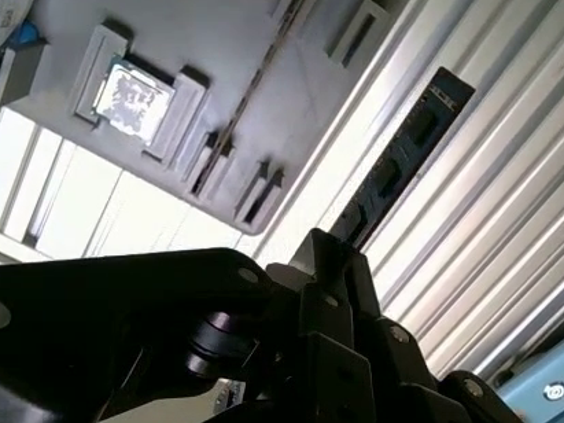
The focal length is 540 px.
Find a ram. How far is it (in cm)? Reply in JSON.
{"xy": [401, 158], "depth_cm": 14.2}
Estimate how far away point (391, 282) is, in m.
0.39
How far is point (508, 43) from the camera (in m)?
0.31
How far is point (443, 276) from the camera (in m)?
0.39
